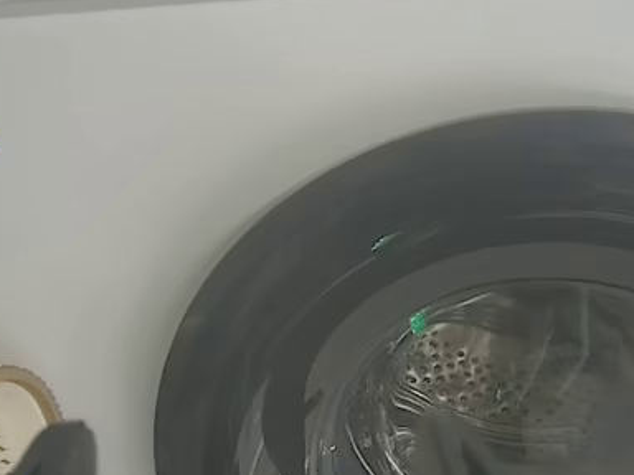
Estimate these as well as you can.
Please compare the point at (269, 251) and the point at (104, 357) and say which is nearer to the camera. Tell me briefly. -> The point at (269, 251) sits closer.
distance from camera to the point at (573, 281) in centimeters? Tell me briefly. -> Close to 42.9 centimetres.
Tell me the distance from the viewpoint to the point at (218, 160). (Unit: centimeters) Tell me briefly. -> Around 45.3 centimetres.
Tell which is farther away: the point at (577, 442) or the point at (266, 91). Tell me briefly. -> The point at (577, 442) is more distant.
Along the viewing direction, how far away is the point at (81, 269) in centimeters? Tell me briefly. -> Close to 50.5 centimetres.
